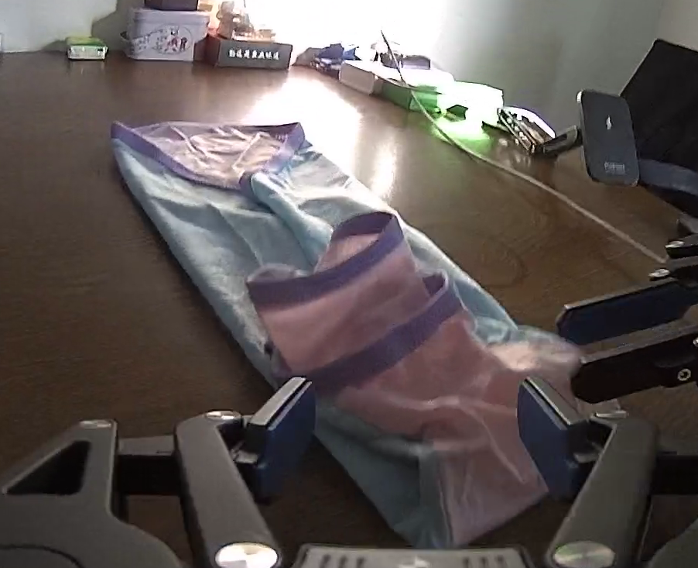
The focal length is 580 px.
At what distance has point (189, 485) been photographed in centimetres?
8.0

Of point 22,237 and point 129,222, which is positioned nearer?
point 22,237

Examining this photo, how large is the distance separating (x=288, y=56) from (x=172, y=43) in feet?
0.514

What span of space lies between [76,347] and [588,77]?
1.237 metres

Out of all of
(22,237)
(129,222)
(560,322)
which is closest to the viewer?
(560,322)

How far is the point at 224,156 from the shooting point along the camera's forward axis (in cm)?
40.9

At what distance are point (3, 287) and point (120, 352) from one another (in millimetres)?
76

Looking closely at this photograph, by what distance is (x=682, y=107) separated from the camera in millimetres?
865

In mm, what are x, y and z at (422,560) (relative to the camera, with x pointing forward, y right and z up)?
(60, 8, -31)

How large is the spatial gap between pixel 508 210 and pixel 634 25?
3.390ft

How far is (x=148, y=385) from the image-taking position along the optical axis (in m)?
0.210

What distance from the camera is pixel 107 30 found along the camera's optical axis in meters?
0.688

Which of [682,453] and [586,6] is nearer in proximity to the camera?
[682,453]

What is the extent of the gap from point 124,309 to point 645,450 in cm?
21.9

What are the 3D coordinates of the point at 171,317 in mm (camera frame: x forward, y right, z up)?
(249, -79, -15)

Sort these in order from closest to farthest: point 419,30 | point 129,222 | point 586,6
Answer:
1. point 129,222
2. point 419,30
3. point 586,6

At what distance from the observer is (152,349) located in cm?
22.8

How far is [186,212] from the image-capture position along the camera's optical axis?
0.315 meters

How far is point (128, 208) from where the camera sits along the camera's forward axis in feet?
1.075

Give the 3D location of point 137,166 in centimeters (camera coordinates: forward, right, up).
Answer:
(35.4, -13.9, 7.3)

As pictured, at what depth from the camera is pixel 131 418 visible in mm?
194

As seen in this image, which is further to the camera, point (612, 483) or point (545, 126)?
point (545, 126)

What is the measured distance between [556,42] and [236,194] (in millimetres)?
968
